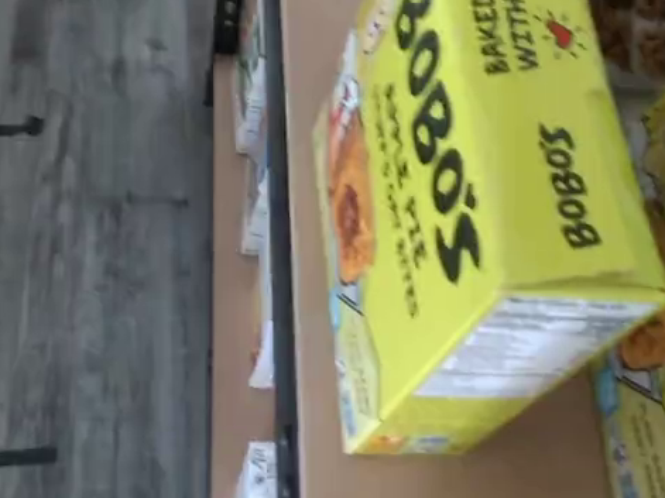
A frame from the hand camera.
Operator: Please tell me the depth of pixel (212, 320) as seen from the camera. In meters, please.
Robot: ~1.062 meters
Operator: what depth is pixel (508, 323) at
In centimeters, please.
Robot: ~21.5 centimeters
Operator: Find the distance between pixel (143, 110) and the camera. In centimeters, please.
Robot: ~127.0 centimeters
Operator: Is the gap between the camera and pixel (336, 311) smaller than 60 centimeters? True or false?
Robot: True
